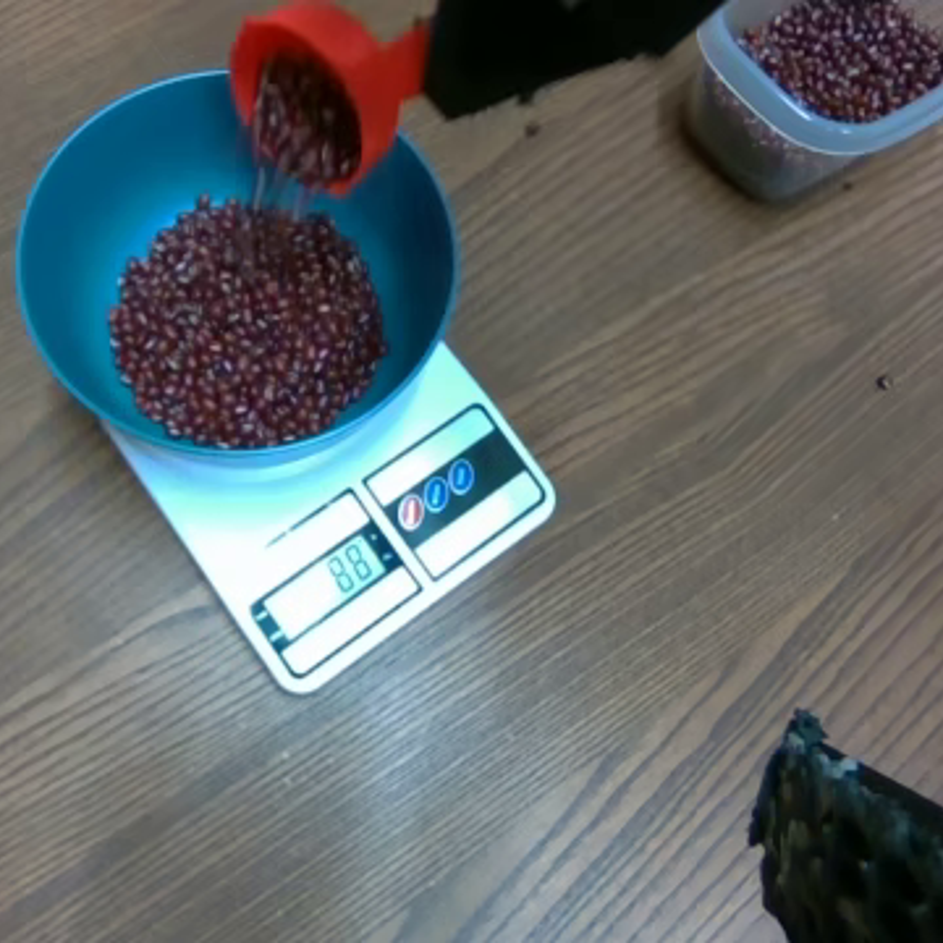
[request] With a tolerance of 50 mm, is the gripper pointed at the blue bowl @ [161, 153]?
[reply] no
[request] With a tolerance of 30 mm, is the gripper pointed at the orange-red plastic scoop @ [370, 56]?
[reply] no
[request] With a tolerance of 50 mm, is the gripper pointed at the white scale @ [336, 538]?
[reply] no
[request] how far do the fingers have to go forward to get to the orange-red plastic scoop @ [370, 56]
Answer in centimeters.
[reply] 23.5 cm
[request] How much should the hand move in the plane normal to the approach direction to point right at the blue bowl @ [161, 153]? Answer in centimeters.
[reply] left 8.8 cm; up 3.6 cm
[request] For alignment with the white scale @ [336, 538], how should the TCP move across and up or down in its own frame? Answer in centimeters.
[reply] left 1.2 cm; down 11.8 cm
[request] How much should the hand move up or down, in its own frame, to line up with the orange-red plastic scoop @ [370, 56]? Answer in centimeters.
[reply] up 7.3 cm
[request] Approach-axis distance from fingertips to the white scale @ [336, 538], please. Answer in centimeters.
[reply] 25.4 cm
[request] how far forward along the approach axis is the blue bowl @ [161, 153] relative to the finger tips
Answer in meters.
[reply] 0.317 m
